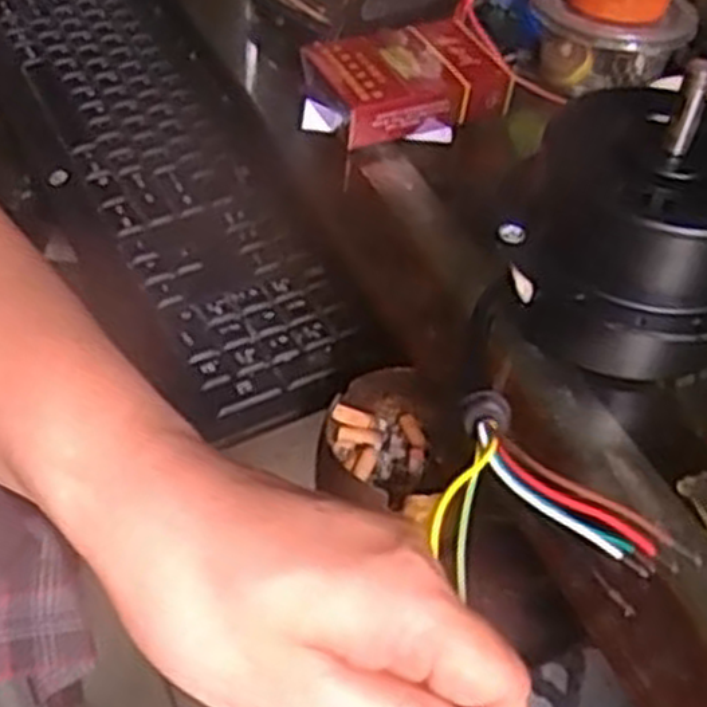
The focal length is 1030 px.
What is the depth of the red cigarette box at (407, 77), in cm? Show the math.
Endpoints: (320, 101), (503, 60)
Physical size ≈ 8.9 cm
Size in the image = sqrt((503 - 320)^2 + (101 - 60)^2) = 188 px
Depth = focal length * physical size / size in the image = 1030 * 8.9 / 188 = 48.8 cm
